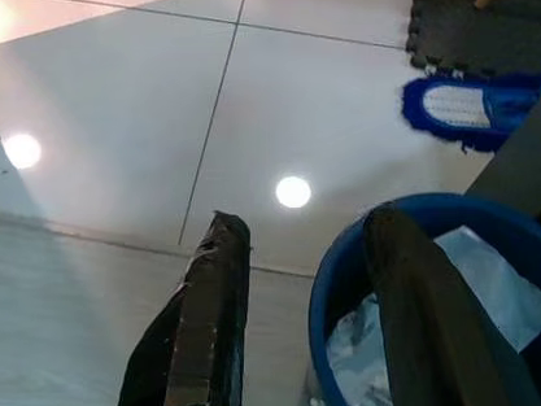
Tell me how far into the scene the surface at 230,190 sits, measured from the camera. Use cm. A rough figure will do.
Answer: Around 86 centimeters.
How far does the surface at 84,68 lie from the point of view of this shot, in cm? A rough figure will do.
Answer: Its depth is about 95 centimeters.
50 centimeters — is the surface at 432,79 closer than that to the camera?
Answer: no
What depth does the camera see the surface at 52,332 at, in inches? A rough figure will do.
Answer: It's 28 inches away.
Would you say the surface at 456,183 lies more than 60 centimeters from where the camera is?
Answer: yes
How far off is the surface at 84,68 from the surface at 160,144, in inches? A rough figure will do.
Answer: About 9 inches apart.
